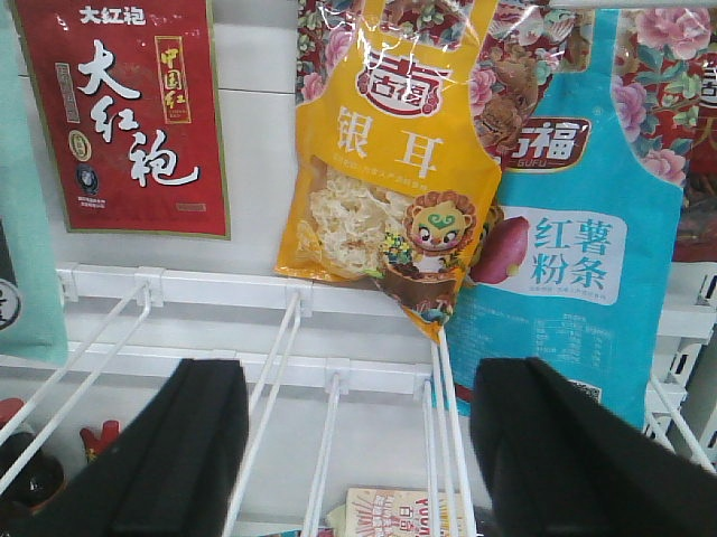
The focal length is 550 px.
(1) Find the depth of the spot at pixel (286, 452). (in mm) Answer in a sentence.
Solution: Along the camera's viewing axis, the spot at pixel (286, 452) is 680 mm out.
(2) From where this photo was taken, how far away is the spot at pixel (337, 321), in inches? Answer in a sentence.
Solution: The spot at pixel (337, 321) is at a depth of 23 in.
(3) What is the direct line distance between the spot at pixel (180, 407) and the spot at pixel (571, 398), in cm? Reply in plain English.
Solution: Straight-line distance, the spot at pixel (180, 407) to the spot at pixel (571, 398): 7 cm.
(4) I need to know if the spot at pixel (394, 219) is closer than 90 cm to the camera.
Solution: yes
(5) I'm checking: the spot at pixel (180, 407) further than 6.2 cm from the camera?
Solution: yes
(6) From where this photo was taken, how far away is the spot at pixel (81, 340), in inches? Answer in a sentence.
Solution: The spot at pixel (81, 340) sits 24 in from the camera.
